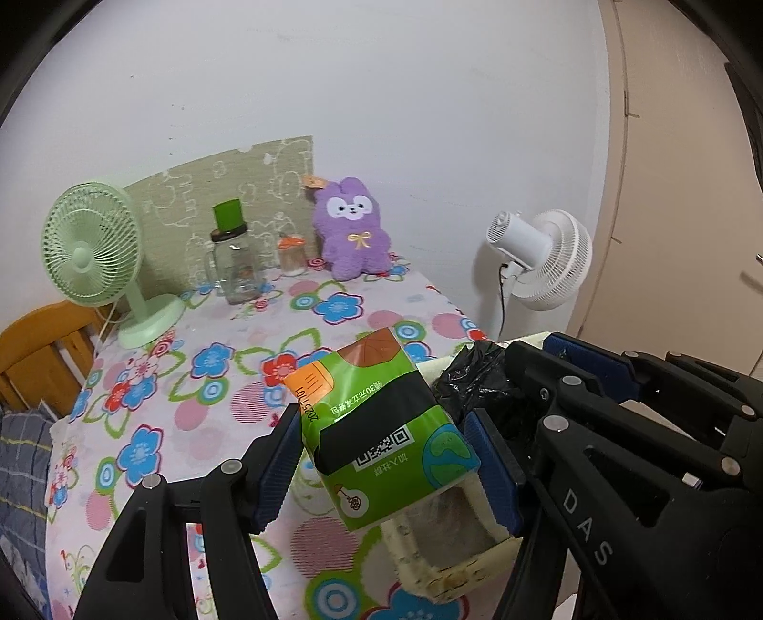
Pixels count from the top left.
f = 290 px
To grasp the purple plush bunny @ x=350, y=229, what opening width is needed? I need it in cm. 11.7 cm
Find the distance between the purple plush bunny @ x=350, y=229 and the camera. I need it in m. 0.526 m
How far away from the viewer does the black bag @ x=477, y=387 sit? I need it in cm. 13.3 cm
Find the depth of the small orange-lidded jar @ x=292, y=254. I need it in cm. 54.8 cm
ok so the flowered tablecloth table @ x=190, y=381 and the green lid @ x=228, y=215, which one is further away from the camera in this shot the green lid
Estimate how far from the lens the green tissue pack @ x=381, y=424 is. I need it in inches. 4.1 in
